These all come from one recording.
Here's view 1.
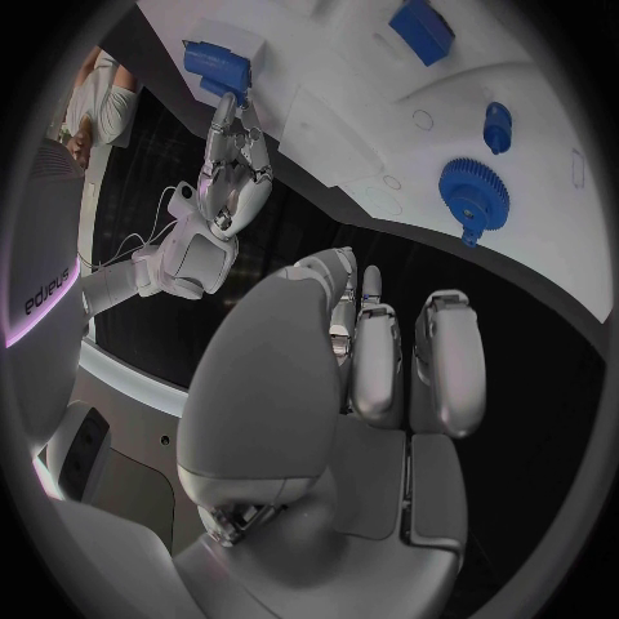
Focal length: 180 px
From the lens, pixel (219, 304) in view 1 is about 105.8 cm away.
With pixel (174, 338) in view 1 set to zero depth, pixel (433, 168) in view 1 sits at -93.5 cm.
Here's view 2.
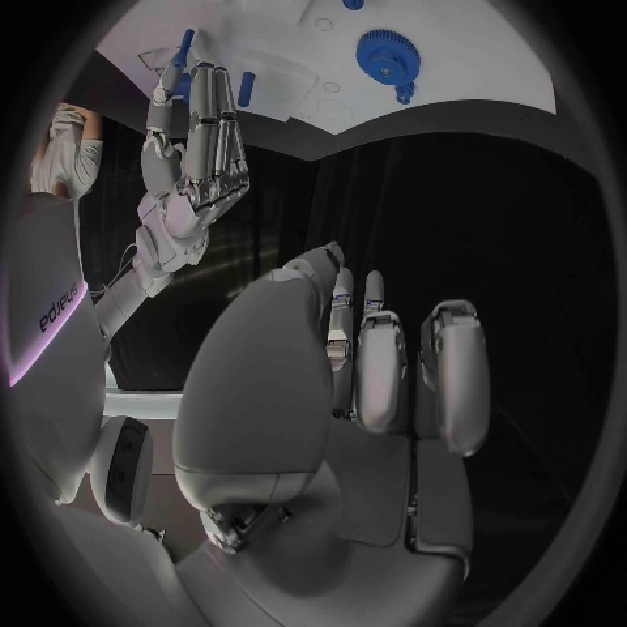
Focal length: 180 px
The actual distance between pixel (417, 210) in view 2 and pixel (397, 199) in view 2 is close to 7.7 cm.
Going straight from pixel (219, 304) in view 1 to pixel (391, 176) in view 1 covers 113.5 cm.
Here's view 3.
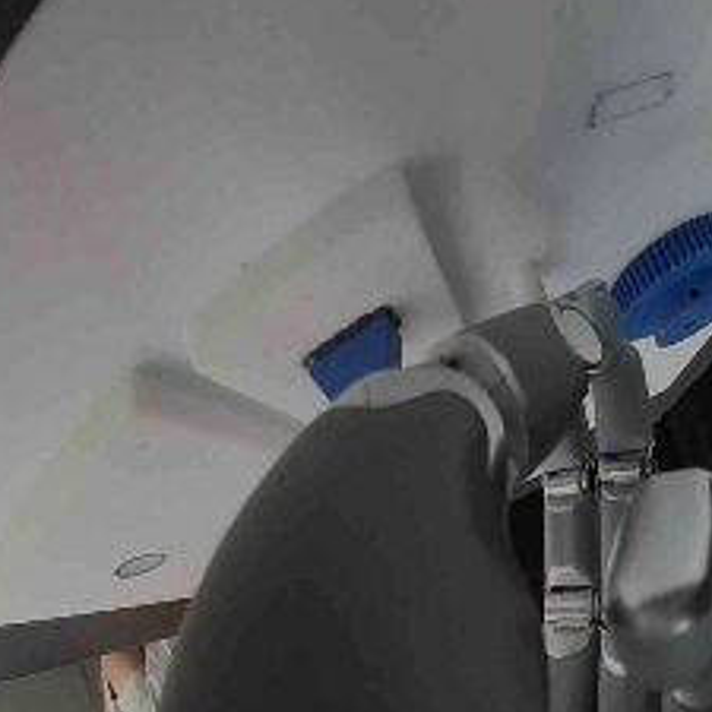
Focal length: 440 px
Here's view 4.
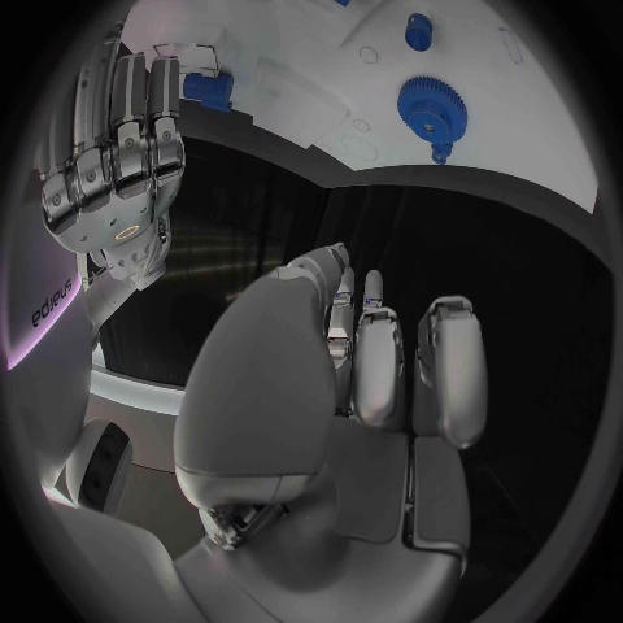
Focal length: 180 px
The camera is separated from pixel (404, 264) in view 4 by 47.5 cm.
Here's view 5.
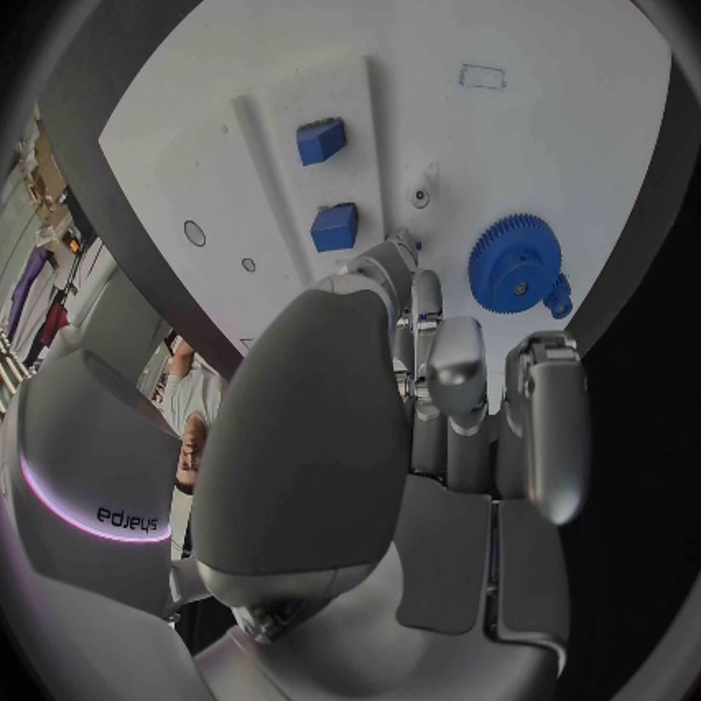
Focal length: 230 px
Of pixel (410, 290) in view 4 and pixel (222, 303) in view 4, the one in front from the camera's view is pixel (410, 290) in view 4.
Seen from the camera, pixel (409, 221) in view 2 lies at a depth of 42.7 cm.
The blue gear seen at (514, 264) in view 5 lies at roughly 9.8 cm from the camera.
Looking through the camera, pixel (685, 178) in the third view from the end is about 9.9 cm away.
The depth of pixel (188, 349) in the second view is 114.4 cm.
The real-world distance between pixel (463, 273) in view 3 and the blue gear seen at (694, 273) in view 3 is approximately 8.6 cm.
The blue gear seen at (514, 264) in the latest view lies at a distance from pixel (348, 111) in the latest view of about 10.6 cm.
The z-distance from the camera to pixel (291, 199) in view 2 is 100.6 cm.
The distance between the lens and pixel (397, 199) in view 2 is 44.8 cm.
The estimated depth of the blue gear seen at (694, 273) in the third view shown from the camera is 12.0 cm.
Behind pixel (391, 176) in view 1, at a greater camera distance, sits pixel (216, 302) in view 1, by 88.0 cm.
